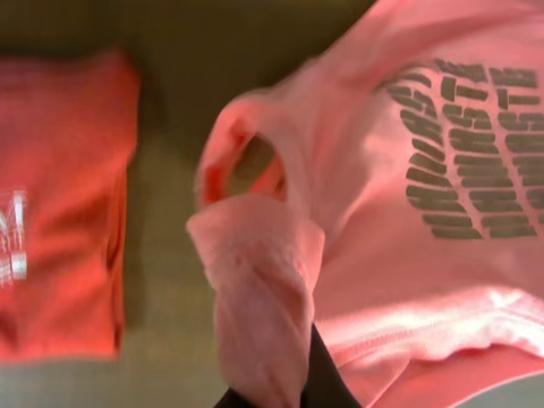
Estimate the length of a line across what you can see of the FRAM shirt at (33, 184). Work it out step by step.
Physical size ≈ 22.4 cm
Endpoints: (33, 61), (33, 358)
Size in the image = 358 - 61 = 297 px
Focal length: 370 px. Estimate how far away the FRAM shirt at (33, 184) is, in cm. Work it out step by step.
Distance = focal length × physical size / size in the image = 370 × 22.4 / 297 = 27.9 cm
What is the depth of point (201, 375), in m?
0.35
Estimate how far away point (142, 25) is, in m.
0.31
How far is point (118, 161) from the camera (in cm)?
28.3
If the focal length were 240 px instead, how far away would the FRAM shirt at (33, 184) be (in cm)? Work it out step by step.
Distance = focal length × physical size / size in the image = 240 × 22.4 / 297 = 18.1 cm
